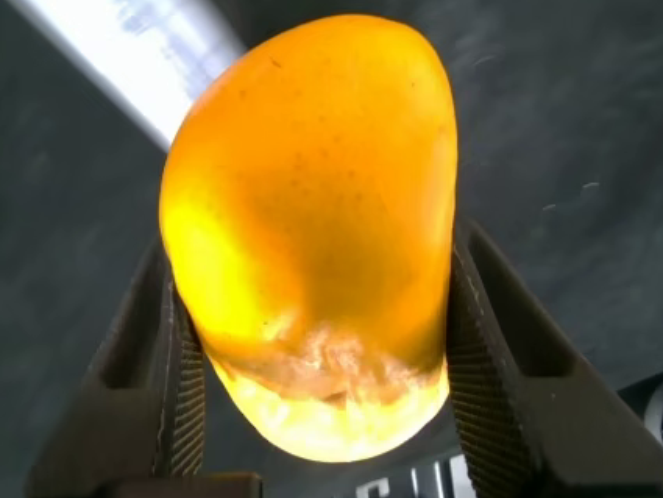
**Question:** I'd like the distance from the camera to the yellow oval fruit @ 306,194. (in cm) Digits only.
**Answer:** 7.4

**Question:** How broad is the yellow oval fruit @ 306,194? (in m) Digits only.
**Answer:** 0.048

